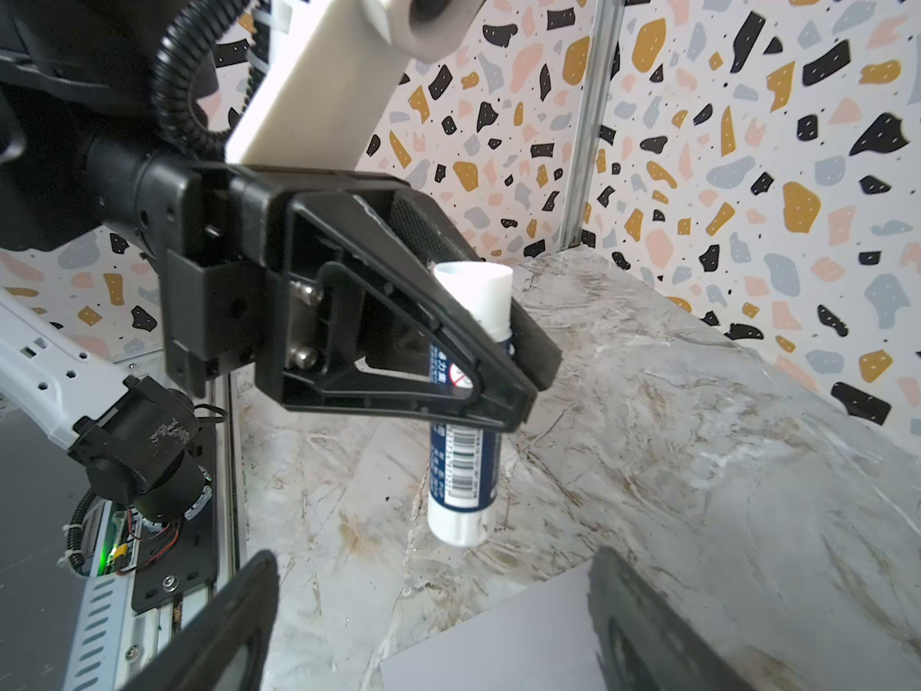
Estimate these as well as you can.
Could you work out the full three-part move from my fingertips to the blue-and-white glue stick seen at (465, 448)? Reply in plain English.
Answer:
Relative to the jaws and in their own frame, the blue-and-white glue stick seen at (465, 448) is 11mm to the right, 5mm up and 34mm forward.
